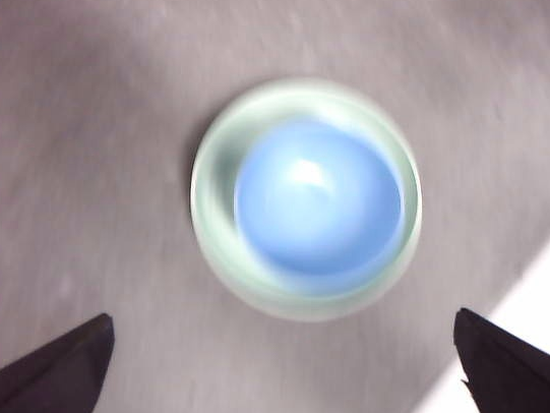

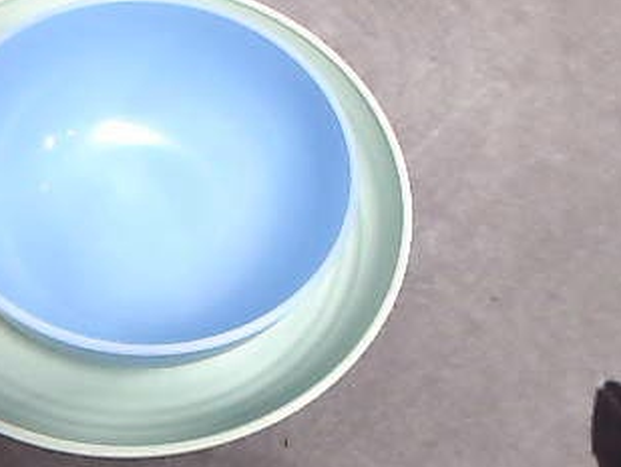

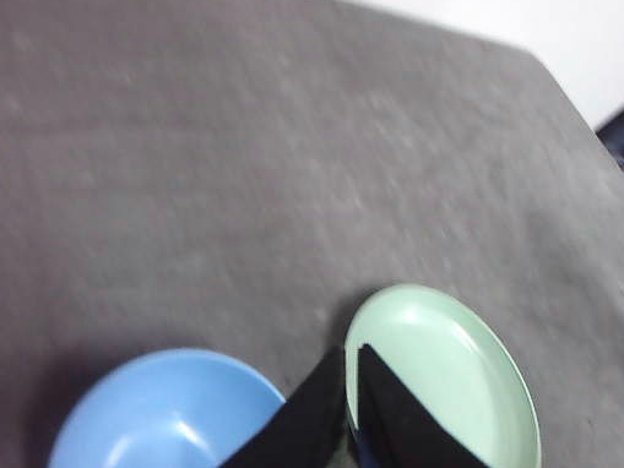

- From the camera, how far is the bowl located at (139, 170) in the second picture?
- It's about 13.2 inches away.
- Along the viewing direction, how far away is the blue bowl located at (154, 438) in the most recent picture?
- It's 13.6 inches away.
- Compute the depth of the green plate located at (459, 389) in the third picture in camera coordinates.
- Approximately 18.8 inches.
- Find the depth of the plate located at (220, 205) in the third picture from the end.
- It's roughly 15.4 inches from the lens.
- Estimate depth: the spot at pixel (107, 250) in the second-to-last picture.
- Approximately 12.5 inches.
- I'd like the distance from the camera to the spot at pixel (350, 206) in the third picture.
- Looks like 21.8 inches.
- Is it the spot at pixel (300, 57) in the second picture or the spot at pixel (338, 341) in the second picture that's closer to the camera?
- The spot at pixel (338, 341) in the second picture is closest.
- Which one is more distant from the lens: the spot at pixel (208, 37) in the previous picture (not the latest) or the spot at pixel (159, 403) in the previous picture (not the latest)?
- I think the spot at pixel (208, 37) in the previous picture (not the latest).
